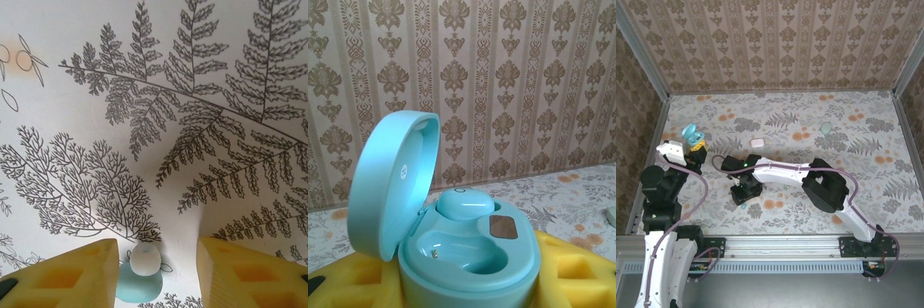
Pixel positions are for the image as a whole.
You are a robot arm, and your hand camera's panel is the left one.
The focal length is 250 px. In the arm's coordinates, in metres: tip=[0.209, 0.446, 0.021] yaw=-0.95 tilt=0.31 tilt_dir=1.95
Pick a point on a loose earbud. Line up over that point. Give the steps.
Loose earbud: pixel (141, 273)
Where the gripper would land: (162, 238)
Error right in the image ≈ -0.006 m
Error up in the image ≈ -0.010 m
Image right, in the arm's axes = (cos(yaw), sin(yaw)) = (cos(-0.95), sin(-0.95)) = (0.582, -0.813)
Image up, in the arm's axes = (-sin(yaw), cos(yaw)) = (0.813, 0.582)
Move = error right * image right + error up * image up = -0.006 * (0.582, -0.813) + (-0.010) * (0.813, 0.582) = (-0.012, -0.001) m
New position = tip + move = (0.209, 0.446) + (-0.012, -0.001) = (0.197, 0.445) m
Length of the move = sqrt((-0.012)^2 + (-0.001)^2) = 0.012 m
Lined up to begin with (within 0.02 m)? 0.012 < 0.02, so yes
